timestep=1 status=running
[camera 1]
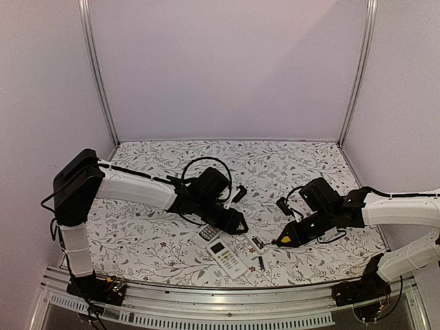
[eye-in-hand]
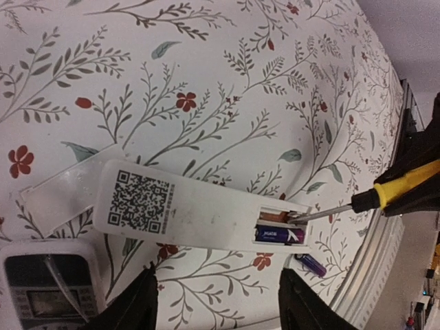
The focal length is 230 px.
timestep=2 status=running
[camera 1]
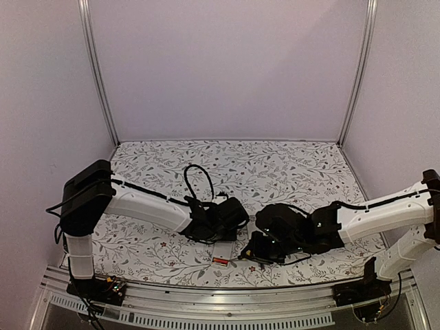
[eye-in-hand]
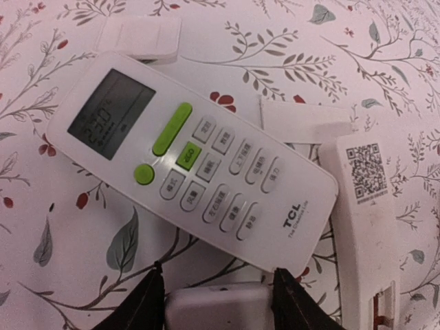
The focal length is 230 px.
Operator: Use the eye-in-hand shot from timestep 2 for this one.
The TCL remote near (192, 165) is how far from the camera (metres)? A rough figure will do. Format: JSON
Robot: {"estimate_m": 0.10}
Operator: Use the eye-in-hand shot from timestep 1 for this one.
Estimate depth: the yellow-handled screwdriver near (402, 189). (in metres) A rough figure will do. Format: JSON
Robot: {"estimate_m": 0.12}
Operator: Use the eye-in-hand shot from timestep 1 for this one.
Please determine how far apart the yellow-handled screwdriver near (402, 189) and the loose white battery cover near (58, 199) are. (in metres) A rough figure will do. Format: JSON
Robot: {"estimate_m": 0.21}
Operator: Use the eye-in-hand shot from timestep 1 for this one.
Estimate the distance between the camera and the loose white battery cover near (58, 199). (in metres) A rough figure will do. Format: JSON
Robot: {"estimate_m": 0.10}
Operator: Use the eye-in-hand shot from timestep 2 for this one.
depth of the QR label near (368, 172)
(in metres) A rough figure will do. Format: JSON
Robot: {"estimate_m": 0.10}
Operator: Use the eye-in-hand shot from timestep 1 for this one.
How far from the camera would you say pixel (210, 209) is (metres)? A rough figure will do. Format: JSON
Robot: {"estimate_m": 0.12}
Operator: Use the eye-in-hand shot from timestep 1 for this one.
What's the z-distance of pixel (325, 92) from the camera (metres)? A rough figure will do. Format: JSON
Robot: {"estimate_m": 0.22}
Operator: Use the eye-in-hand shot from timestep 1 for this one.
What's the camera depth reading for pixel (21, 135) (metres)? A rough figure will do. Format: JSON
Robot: {"estimate_m": 0.09}
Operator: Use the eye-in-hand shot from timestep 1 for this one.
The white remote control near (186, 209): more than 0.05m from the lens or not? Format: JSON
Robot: {"estimate": true}
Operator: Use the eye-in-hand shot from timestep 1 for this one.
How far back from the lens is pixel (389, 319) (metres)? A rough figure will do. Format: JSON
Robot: {"estimate_m": 0.29}
